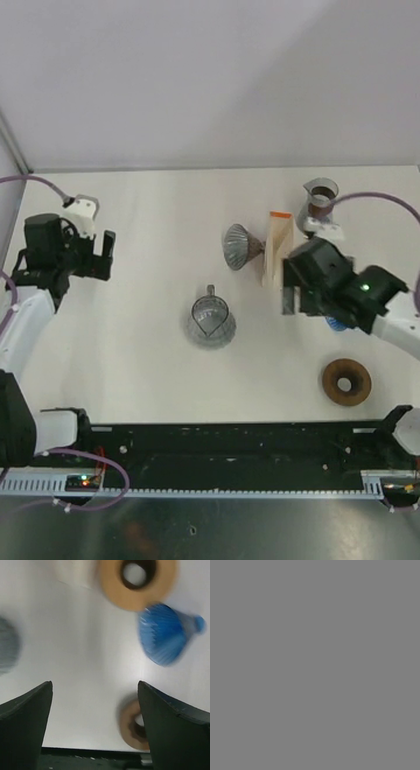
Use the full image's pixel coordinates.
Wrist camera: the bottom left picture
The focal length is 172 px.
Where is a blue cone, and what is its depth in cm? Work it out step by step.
Location: (166, 638)
Edge pixels: (145, 608), (185, 647)
Size in pixels = √((185 - 145)² + (647 - 608)²) = 56 px
Physical size ≈ 8.5 cm
Depth = focal length × physical size / size in pixels = 172 × 8.5 / 56 = 26.1 cm
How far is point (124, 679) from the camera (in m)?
0.311
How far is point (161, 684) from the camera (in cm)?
31.0
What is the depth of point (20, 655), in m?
0.312
